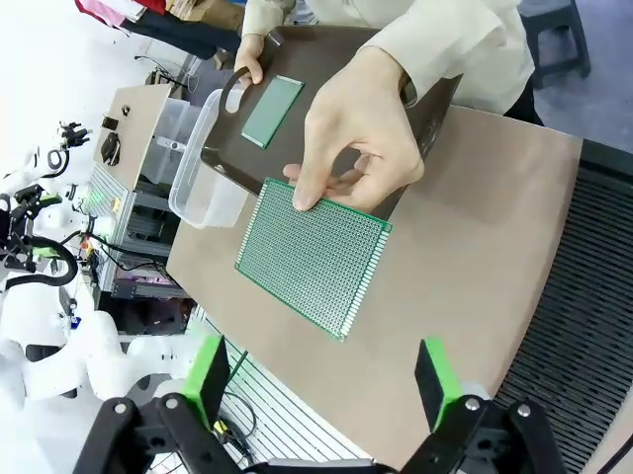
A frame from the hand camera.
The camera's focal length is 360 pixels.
From the viewpoint of this photo, the dotted green board at <312, 258> is 10.0in away.
The estimated depth of the spot at <142, 39> from the camera is 103.4in.
The camera depth at the spot at <408, 295> is 21.2in.
Of the spot at <422, 13> and the spot at <289, 379>, the one nearer the lens is the spot at <422, 13>.
